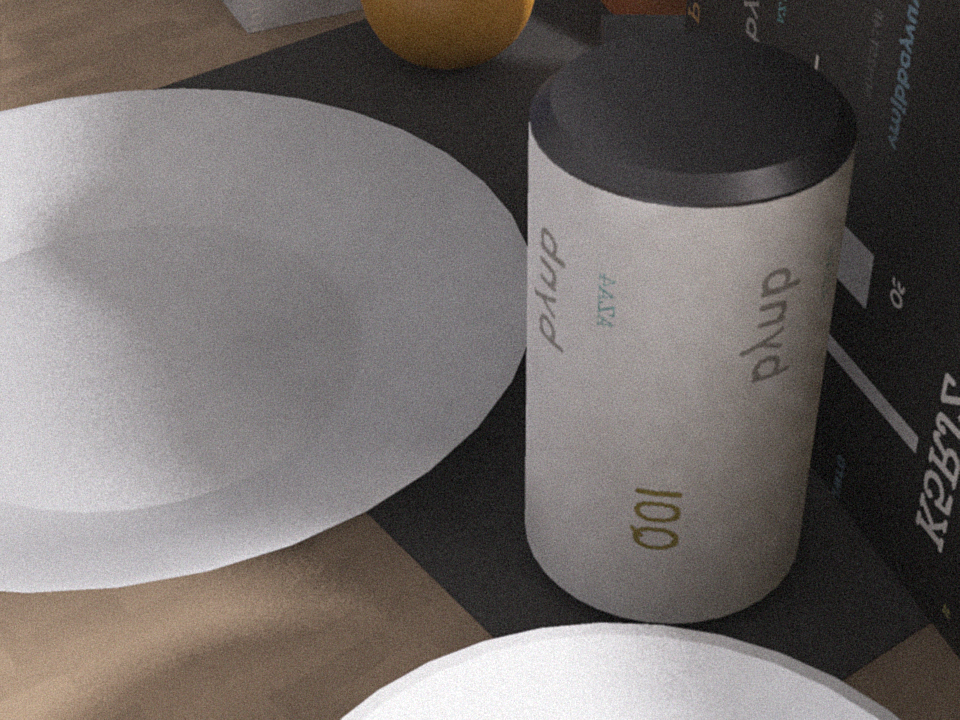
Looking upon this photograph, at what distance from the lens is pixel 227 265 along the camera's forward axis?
507 mm

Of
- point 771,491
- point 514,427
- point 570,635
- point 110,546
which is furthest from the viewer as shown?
point 514,427

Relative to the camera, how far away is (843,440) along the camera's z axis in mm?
418

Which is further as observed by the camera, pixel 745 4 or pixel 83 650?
pixel 745 4

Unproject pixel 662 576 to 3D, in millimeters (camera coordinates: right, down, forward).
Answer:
(41, 48, 381)

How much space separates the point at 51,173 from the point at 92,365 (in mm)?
89

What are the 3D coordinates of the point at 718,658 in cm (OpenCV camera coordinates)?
(4.5, 5.7, 32.6)

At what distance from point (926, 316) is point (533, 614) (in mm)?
113

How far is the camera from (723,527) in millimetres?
374

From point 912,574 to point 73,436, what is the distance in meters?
0.21

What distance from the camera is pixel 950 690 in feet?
1.25

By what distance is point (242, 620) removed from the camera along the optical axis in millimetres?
400

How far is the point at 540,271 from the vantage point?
35.6 centimetres

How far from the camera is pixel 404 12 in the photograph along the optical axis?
0.58 metres

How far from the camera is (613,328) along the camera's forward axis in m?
0.34

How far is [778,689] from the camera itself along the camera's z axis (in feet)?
1.06

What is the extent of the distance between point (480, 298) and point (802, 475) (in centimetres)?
11.8

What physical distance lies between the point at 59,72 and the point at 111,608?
271mm

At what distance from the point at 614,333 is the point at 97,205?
237mm

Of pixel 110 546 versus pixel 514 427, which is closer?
pixel 110 546

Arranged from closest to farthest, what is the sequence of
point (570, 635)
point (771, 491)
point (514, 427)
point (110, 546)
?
point (570, 635)
point (771, 491)
point (110, 546)
point (514, 427)

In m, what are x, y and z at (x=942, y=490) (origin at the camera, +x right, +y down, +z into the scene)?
(0.102, 0.029, 0.378)

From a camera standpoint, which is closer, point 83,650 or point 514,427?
point 83,650
